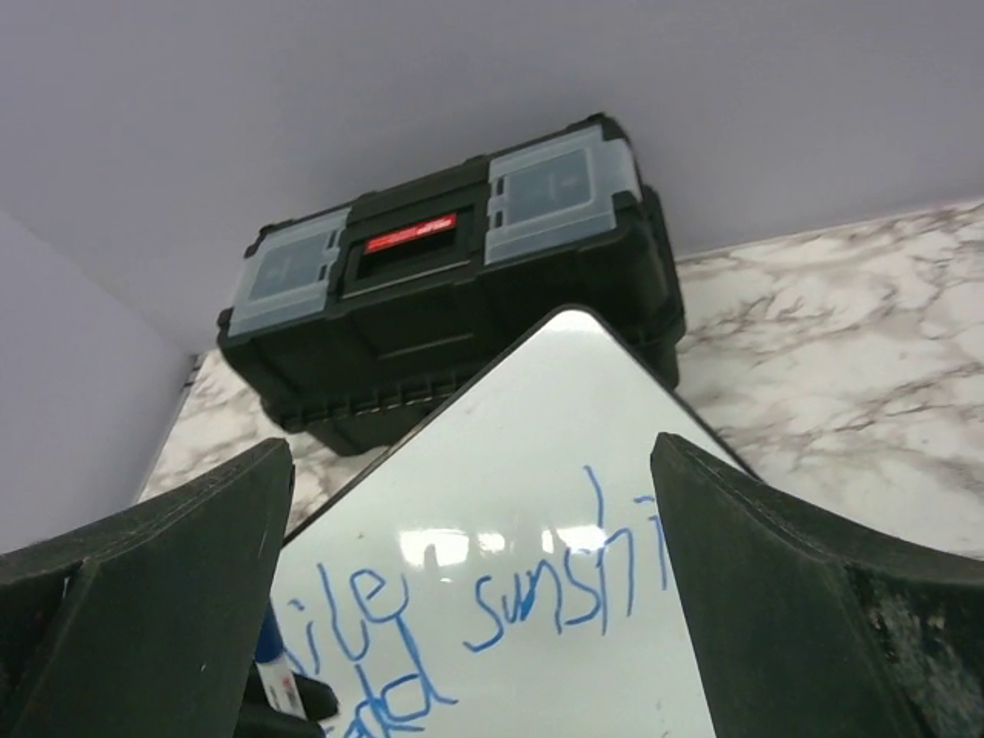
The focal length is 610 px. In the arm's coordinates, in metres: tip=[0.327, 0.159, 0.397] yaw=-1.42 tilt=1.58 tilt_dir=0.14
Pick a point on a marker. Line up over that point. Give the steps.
Marker: pixel (271, 660)
Spot straight below the gripper: (691, 728)
Gap right in the picture ~ -0.108 m
Gap up in the picture ~ -0.020 m, ignoring height (the point only appears above the landing spot because of the viewpoint)
Picture right, in the arm's axes = (cos(yaw), sin(yaw)) = (cos(-1.42), sin(-1.42)) = (0.150, -0.989)
Picture up, in the arm's axes = (-sin(yaw), cos(yaw)) = (0.989, 0.150)
Move = gap right * picture right + gap up * picture up = -0.108 * (0.150, -0.989) + (-0.020) * (0.989, 0.150) = (-0.036, 0.104) m
Goal = tip + move = (0.327, 0.159) + (-0.036, 0.104) = (0.291, 0.263) m
Distance to move = sqrt((-0.036)**2 + 0.104**2) = 0.110 m
Lined up before the move (within 0.02 m)? 0.110 >= 0.02, so no
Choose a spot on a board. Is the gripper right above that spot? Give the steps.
Board: pixel (480, 591)
Spot straight below the gripper: (691, 728)
Gap right in the picture ~ -0.110 m
Gap up in the picture ~ 0.073 m
Picture right, in the arm's axes = (cos(yaw), sin(yaw)) = (cos(-1.42), sin(-1.42)) = (0.150, -0.989)
Picture up, in the arm's axes = (-sin(yaw), cos(yaw)) = (0.989, 0.150)
Move = gap right * picture right + gap up * picture up = -0.110 * (0.150, -0.989) + 0.073 * (0.989, 0.150) = (0.056, 0.120) m
Goal = tip + move = (0.327, 0.159) + (0.056, 0.120) = (0.383, 0.279) m
Distance to move = sqrt(0.056**2 + 0.120**2) = 0.132 m
Lined up (within 0.02 m)? 0.132 >= 0.02, so no
